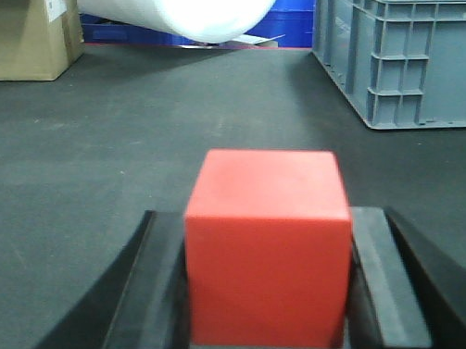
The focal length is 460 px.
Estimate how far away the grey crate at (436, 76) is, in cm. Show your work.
True span ≈ 22.9 cm
Edge pixels: (432, 127), (443, 3)
Apparent span = √((443 - 432)² + (127 - 3)²) = 124 px
Distance from the camera = focal length · true span / apparent span = 460 · 22.9 / 124 = 85.0 cm
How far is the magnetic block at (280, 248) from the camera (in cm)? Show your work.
True span ≈ 3.2 cm
Edge pixels: (186, 246), (350, 250)
Apparent span = √((350 - 186)² + (250 - 246)²) = 164 px
Distance from the camera = focal length · true span / apparent span = 460 · 3.2 / 164 = 9.0 cm
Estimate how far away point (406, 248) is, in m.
0.089
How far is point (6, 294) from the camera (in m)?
0.474
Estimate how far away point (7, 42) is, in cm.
108.4
